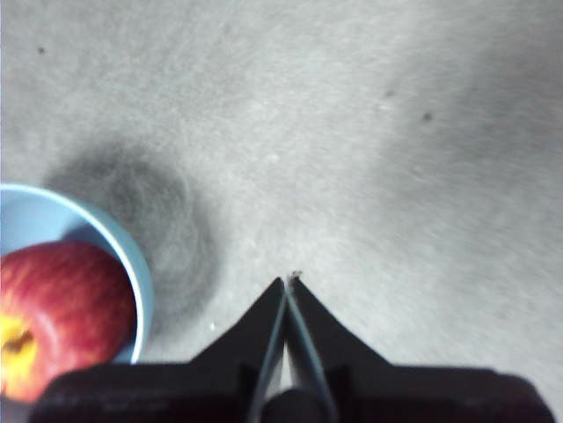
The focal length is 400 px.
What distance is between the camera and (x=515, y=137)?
219mm

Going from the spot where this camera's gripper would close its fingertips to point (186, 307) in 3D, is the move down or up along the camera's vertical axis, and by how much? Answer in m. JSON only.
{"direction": "down", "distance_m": 0.032}

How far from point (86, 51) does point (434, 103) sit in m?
0.20

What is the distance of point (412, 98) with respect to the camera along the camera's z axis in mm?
219

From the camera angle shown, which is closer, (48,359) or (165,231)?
(48,359)

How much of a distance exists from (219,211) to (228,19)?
0.348ft

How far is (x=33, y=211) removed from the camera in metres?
0.22

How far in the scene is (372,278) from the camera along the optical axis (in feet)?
0.75

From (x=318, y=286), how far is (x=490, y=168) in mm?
117

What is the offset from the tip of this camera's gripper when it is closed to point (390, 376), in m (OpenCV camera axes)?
(0.015, -0.002, -0.077)

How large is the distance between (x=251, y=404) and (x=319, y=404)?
12 millimetres

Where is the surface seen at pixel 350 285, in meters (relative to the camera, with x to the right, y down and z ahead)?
(0.036, 0.044, 0.231)

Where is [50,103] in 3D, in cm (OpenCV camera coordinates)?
(-13.6, -6.1, 22.7)

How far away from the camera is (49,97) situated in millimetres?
227

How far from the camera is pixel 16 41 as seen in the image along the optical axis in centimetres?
22.4

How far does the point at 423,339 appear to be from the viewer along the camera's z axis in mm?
232

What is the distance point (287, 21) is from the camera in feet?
0.71

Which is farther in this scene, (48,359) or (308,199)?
(308,199)

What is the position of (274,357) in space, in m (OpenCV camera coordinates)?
(-0.003, 0.035, 0.094)

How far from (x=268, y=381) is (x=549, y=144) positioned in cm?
21.1

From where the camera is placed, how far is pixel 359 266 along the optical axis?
9.03 inches

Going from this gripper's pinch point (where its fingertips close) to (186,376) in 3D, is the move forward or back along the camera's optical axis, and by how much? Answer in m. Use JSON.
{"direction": "back", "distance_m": 0.078}

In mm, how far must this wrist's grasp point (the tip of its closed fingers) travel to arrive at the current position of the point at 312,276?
99

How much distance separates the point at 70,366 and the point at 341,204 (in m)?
0.15

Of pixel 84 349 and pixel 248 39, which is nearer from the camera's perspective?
pixel 84 349
